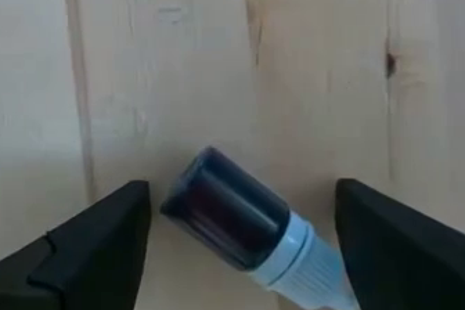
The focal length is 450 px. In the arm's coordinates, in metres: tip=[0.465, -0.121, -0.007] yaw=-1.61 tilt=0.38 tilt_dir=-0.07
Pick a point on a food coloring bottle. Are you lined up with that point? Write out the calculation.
Food coloring bottle: at (245, 233)
Spot straight below the gripper: (244, 203)
Offset right in the image ≈ -0.003 m
Offset up in the image ≈ -0.002 m
Image right, in the arm's axes = (cos(yaw), sin(yaw)) = (cos(-1.61), sin(-1.61)) = (-0.039, -0.999)
Image up, in the arm's axes = (-sin(yaw), cos(yaw)) = (0.999, -0.039)
Move = offset right × image right + offset up × image up = -0.003 × (-0.039, -0.999) + (-0.002) × (0.999, -0.039) = (-0.002, 0.003) m
Target = tip + move = (0.465, -0.121) + (-0.002, 0.003) = (0.463, -0.118) m
Distance to move = √((-0.002)² + 0.003²) = 0.004 m
Lined up (within 0.02 m)? 0.004 < 0.02, so yes
